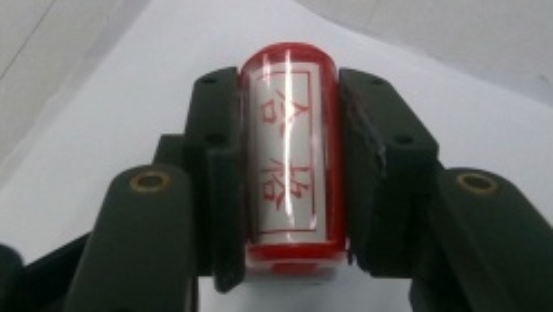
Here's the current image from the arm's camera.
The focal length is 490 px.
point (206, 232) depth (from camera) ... 8.7 centimetres
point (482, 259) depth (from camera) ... 6.4 centimetres
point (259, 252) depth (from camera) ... 10.0 centimetres
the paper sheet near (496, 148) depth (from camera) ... 13.6 centimetres
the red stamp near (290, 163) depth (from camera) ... 10.2 centimetres
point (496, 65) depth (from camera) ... 14.5 centimetres
